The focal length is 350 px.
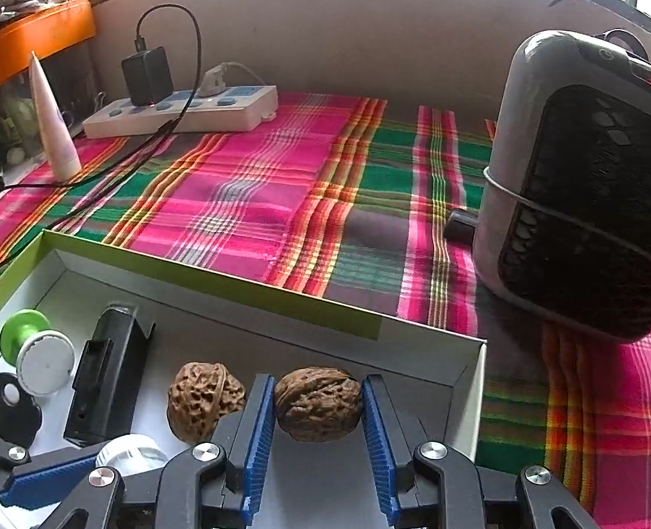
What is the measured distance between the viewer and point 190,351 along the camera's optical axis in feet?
0.469

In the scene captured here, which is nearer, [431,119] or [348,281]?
[348,281]

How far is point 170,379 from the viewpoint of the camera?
5.26 inches

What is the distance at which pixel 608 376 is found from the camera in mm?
127

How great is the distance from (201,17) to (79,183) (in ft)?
0.966

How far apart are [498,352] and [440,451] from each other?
0.085m

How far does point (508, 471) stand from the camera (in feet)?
0.342

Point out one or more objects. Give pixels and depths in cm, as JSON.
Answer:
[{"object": "plaid cloth", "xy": [261, 200], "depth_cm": 22.2}, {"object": "small heater", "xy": [603, 188], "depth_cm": 9.7}]

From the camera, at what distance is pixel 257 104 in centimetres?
31.0

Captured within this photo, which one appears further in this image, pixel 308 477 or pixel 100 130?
pixel 100 130

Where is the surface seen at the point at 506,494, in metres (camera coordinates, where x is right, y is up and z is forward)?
(0.043, -0.052, 0.061)

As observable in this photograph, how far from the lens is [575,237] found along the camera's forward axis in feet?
0.373

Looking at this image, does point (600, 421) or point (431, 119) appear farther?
point (431, 119)

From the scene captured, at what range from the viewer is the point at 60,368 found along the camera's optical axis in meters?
0.125

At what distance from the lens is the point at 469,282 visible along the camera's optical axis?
0.169 metres

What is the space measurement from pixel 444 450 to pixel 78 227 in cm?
27.2

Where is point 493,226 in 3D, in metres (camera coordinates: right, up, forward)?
(0.072, 0.018, 0.139)

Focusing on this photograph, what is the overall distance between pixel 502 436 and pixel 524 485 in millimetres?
65
